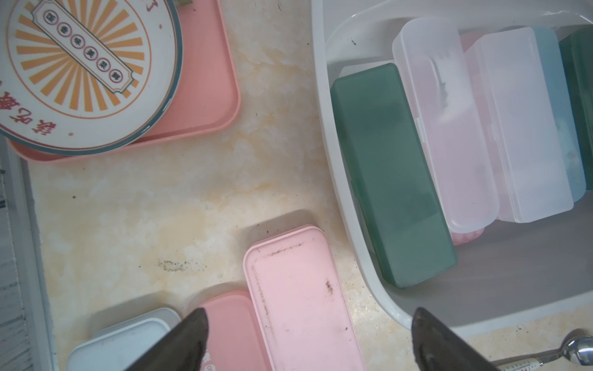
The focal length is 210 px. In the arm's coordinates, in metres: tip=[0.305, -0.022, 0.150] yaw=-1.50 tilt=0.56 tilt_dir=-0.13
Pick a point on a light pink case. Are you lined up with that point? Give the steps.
Light pink case: pixel (298, 289)
Going straight down, the gripper lands at: (288, 258)
Gap right in the picture ≈ 0.009 m
Gap up in the picture ≈ -0.028 m
Picture right, in the arm's axes = (cos(yaw), sin(yaw)) = (cos(-1.50), sin(-1.50)) = (0.071, -0.997)
Picture up, in the arm's axes = (-sin(yaw), cos(yaw)) = (0.997, 0.071)
Move = gap right × picture right + gap up × picture up = 0.009 × (0.071, -0.997) + (-0.028) × (0.997, 0.071) = (-0.027, -0.011) m
Target = tip + move = (0.305, -0.022) + (-0.027, -0.011) = (0.278, -0.033) m
Length of the move = √((-0.027)² + (-0.011)²) = 0.029 m
Lined up (within 0.02 m)? 0.029 ≥ 0.02, so no
